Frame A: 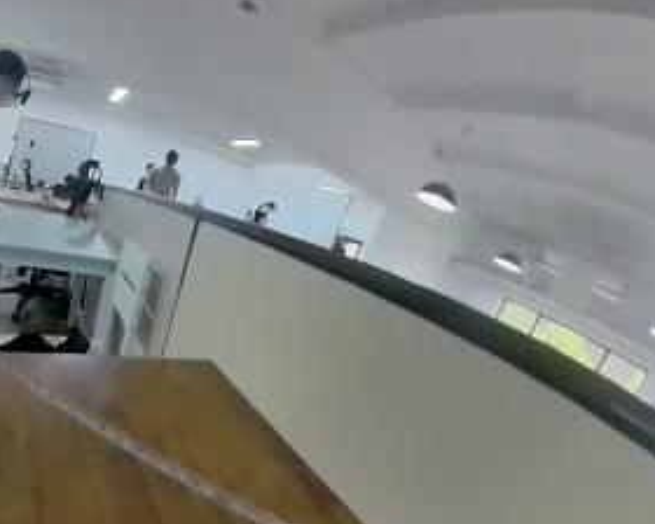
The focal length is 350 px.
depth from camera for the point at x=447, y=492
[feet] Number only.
1.0
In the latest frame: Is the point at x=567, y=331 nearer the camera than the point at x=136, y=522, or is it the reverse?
point at x=136, y=522
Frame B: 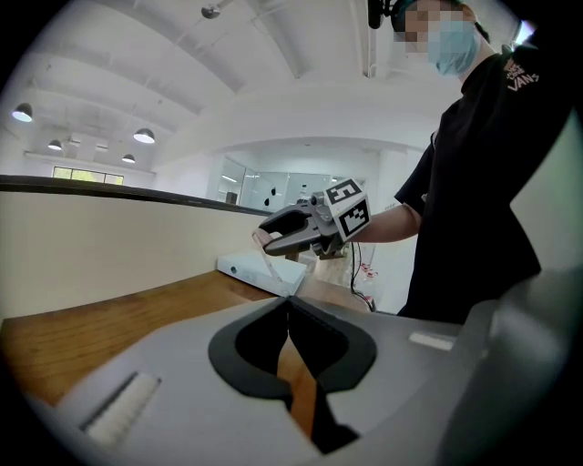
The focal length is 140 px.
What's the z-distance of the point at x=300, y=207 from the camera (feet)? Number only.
0.9
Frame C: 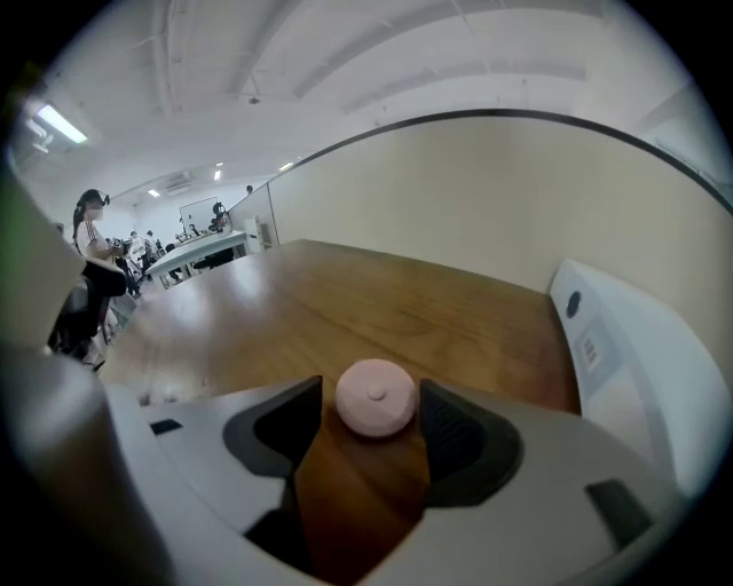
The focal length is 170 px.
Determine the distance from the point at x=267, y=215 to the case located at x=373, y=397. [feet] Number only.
3.2
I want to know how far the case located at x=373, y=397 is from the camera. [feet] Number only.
0.3
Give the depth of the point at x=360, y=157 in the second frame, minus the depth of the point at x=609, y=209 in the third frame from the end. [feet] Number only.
-3.3
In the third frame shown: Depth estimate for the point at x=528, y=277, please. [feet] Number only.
0.7
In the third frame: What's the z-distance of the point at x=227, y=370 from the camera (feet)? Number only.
0.4
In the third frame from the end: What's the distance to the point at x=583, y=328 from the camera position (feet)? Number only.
14.9
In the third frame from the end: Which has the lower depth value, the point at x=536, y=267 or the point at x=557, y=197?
point at x=557, y=197
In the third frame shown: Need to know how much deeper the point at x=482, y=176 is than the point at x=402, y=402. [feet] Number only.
0.4
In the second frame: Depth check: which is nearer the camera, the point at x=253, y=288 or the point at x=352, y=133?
point at x=253, y=288
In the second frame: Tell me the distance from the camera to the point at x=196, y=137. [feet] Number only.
9.2
